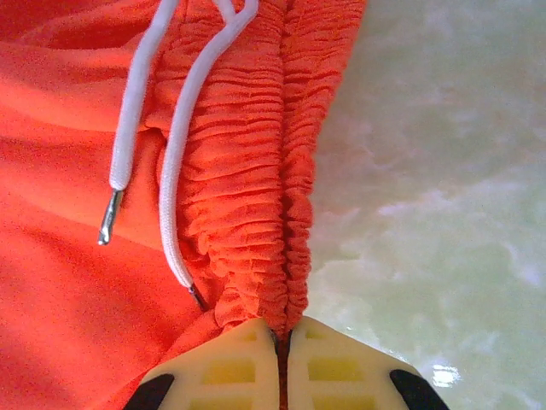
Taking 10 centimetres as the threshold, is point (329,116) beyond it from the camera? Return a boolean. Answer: True
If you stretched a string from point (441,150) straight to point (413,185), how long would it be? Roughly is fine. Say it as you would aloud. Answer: Two centimetres
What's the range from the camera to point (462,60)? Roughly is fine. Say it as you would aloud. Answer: Seventeen centimetres
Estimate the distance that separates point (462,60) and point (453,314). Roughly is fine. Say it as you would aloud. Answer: Thirteen centimetres
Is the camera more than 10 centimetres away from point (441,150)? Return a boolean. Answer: True
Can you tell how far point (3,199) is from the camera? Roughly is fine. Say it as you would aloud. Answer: Eighteen centimetres
